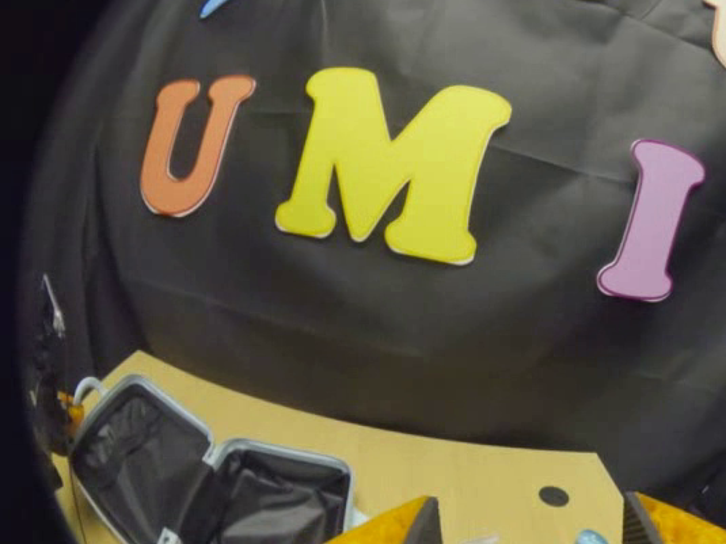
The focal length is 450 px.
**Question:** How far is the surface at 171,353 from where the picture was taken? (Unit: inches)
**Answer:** 36.2

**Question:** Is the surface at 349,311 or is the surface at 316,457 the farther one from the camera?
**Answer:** surface at 349,311

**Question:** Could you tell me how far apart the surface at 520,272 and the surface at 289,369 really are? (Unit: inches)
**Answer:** 19.0

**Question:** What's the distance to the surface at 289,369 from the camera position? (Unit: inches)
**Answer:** 33.6

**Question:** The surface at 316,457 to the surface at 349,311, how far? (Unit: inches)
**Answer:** 11.8

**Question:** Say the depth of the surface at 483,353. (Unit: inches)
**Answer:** 30.7

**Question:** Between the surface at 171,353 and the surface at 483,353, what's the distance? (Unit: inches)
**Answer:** 26.6

